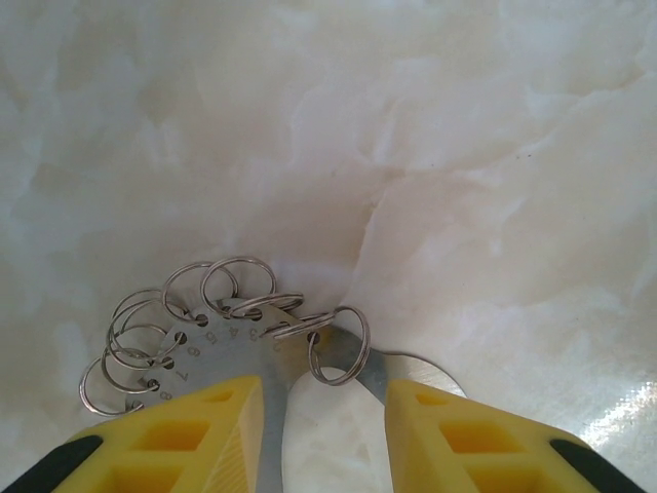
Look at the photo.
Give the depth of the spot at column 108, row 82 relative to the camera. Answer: 13.2 cm.
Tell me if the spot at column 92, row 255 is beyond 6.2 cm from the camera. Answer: Yep.
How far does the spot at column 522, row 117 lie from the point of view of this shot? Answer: 11.3 cm.
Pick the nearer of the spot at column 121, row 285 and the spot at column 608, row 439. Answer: The spot at column 608, row 439.
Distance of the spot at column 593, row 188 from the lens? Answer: 11.2 cm.
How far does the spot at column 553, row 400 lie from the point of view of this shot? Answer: 11.8 cm.
